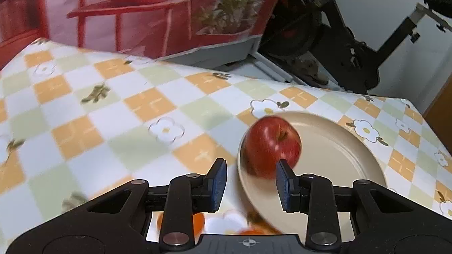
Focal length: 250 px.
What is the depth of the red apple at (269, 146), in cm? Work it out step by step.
Actual span ≈ 6.0 cm
Opposite edges: (248, 159), (296, 131)
Apparent span = √((296 - 248)² + (159 - 131)²) = 56 px
Depth = focal length × actual span / apparent span = 250 × 6.0 / 56 = 26.8 cm
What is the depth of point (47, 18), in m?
0.474
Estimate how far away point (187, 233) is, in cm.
6.2
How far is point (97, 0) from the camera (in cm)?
57.5
